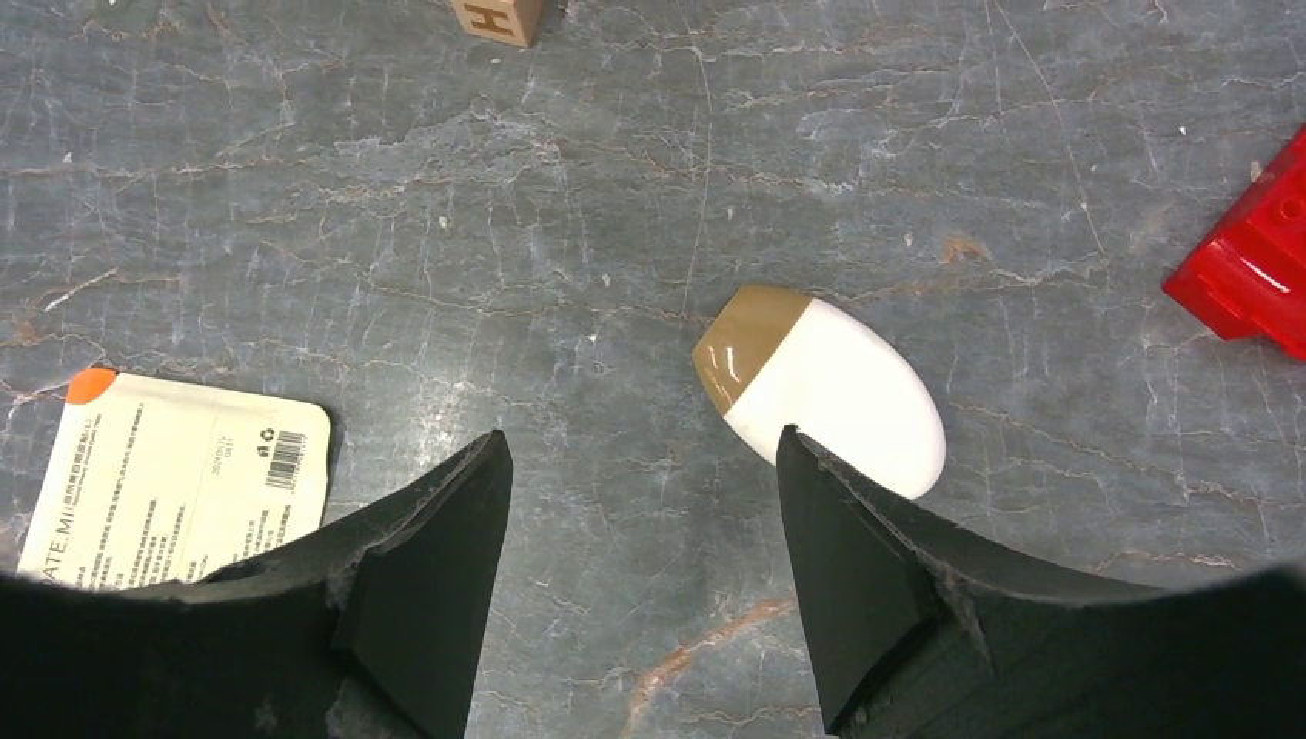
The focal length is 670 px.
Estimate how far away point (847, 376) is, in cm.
23.9
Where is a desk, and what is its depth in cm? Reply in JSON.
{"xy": [384, 231], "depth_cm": 27.6}
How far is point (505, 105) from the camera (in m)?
0.28
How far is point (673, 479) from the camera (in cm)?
25.9
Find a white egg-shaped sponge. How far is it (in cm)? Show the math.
Location: (824, 388)
Edge pixels: (716, 317), (934, 481)
Apparent size = √((934 - 716)² + (481 - 317)²) = 273 px
Real size ≈ 9.9 cm
Distance = focal length × real size / apparent size = 670 × 9.9 / 273 = 24.3 cm
